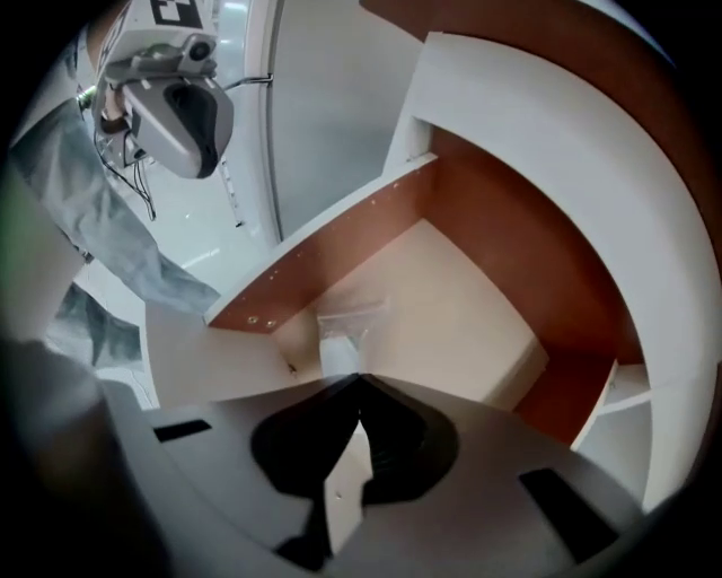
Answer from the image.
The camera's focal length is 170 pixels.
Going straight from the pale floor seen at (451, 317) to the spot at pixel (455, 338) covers 2.4 centimetres.
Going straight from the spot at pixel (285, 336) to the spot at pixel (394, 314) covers 13.8 centimetres.
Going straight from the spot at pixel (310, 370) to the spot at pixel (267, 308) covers 9.1 centimetres.
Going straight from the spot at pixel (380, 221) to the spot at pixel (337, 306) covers 10.9 centimetres.
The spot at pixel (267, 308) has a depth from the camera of 16.0 centimetres.
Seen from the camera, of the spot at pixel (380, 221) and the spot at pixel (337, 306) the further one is the spot at pixel (337, 306).
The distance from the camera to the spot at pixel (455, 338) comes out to 17.8 centimetres.
